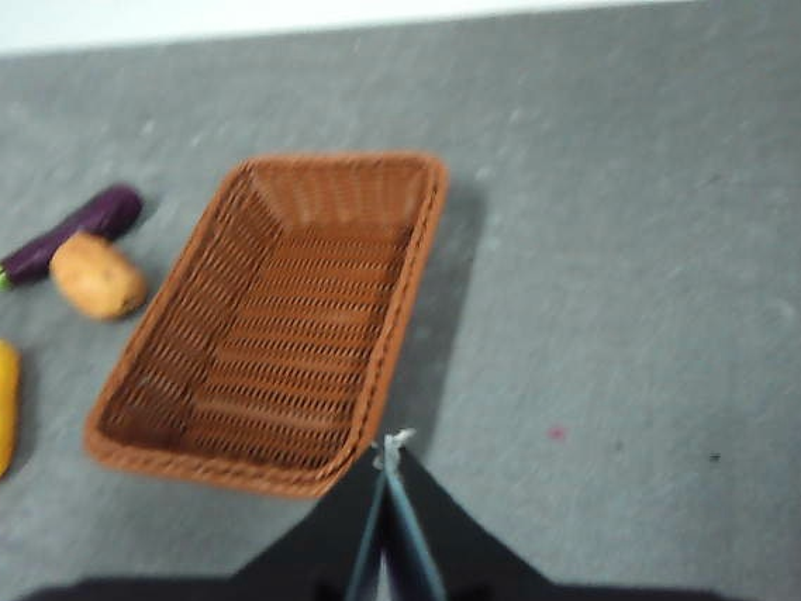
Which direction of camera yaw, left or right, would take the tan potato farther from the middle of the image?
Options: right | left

right

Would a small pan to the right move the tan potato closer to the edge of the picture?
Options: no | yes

yes

